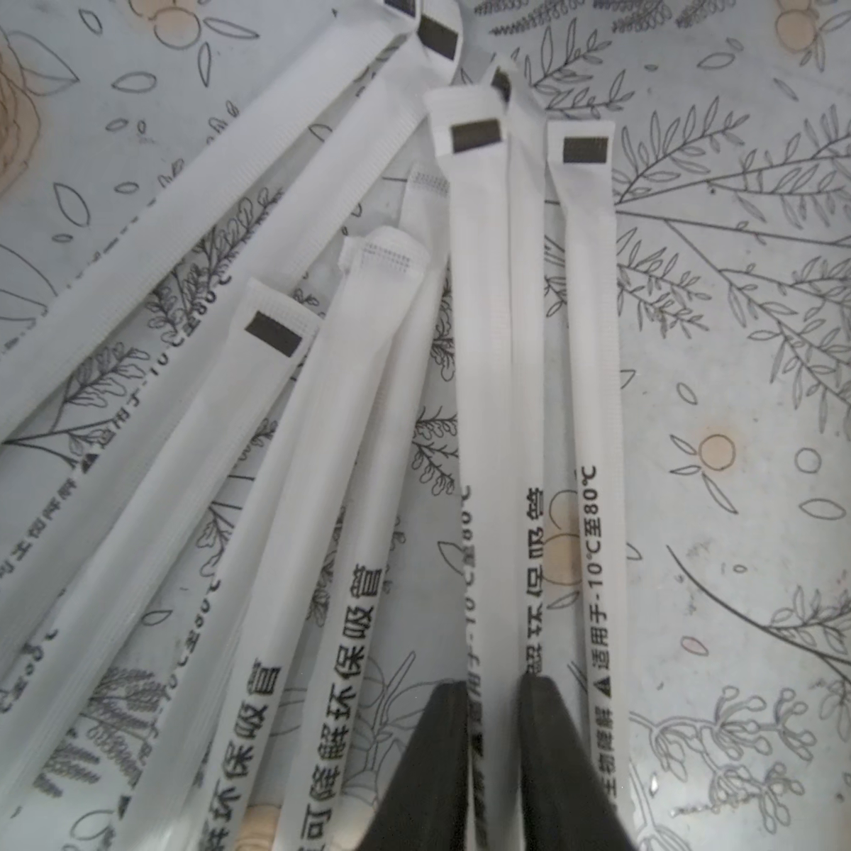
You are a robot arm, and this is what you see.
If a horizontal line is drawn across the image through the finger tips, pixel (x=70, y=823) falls below it.
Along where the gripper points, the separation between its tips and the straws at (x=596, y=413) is 3.1 cm.
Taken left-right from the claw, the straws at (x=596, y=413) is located 2.4 cm right.
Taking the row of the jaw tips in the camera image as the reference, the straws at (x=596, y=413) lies above it.
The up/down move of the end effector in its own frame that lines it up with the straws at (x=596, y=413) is 4.4 cm up.
